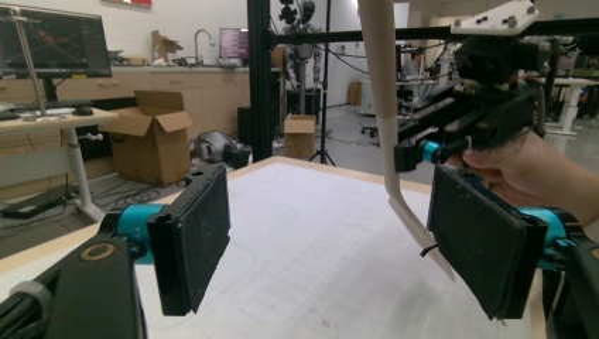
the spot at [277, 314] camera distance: 0.29 metres.
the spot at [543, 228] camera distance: 0.06 metres.
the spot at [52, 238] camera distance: 1.56 metres.
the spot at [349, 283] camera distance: 0.34 metres.
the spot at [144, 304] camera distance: 0.30 metres.
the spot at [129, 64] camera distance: 2.75 metres.
